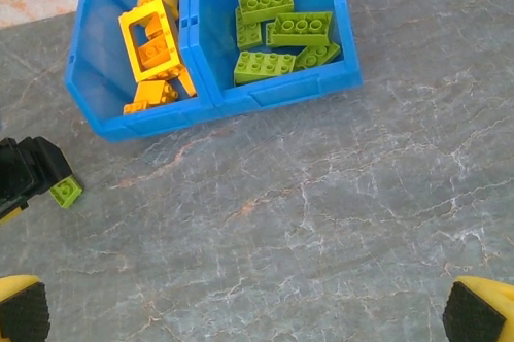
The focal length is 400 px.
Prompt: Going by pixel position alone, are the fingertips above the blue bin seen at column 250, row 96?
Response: No

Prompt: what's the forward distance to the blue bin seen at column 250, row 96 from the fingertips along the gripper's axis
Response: 327 mm

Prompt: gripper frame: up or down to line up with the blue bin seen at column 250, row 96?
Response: Down

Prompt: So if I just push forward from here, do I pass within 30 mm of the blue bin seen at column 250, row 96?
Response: No

